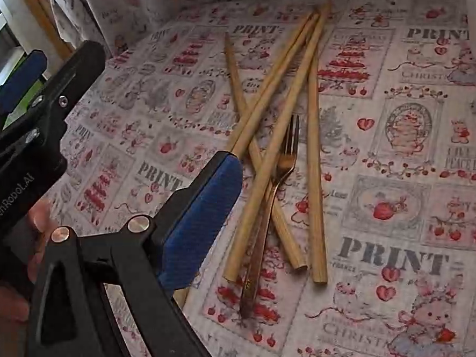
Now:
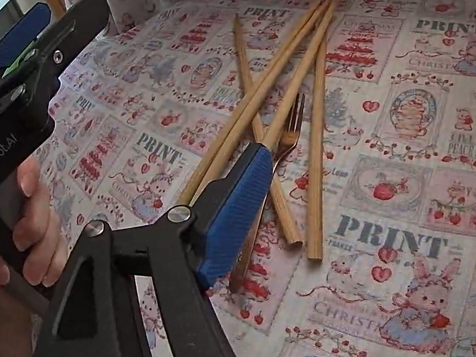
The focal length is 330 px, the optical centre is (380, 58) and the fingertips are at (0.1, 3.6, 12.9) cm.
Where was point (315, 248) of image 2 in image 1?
[319, 271]
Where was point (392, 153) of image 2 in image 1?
[390, 171]
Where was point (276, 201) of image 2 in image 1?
[277, 225]
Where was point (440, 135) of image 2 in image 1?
[437, 150]
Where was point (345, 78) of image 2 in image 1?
[339, 96]
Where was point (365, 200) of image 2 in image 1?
[365, 221]
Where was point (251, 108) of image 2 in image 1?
[247, 131]
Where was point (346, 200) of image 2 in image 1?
[347, 222]
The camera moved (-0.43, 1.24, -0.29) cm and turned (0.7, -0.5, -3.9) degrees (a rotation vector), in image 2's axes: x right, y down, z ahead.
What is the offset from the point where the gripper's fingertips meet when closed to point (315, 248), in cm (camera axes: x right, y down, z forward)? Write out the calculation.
Match in image 1: (319, 271)
Lens distortion: too large to triangulate
Depth ≈ 13.5 cm
Right of the camera ≈ -3.1 cm
Down from the camera ≈ 8.9 cm
Offset = (right, down, depth) − fingertips = (-3.1, 8.9, 13.5) − (0.1, 3.6, 12.9) = (-3.2, 5.3, 0.6) cm
Between the fingers? no
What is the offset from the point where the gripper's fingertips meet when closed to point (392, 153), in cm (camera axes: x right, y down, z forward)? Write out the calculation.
Match in image 1: (390, 171)
Lens distortion: too large to triangulate
Depth ≈ 17.8 cm
Right of the camera = (x − centre x) × depth / focal length = (392 − 380) × 17.8 / 330 = 0.6 cm
Down from the camera = (y − centre y) × depth / focal length = (153 − 58) × 17.8 / 330 = 5.1 cm
Offset = (right, down, depth) − fingertips = (0.6, 5.1, 17.8) − (0.1, 3.6, 12.9) = (0.5, 1.5, 4.9) cm
Between the fingers? no
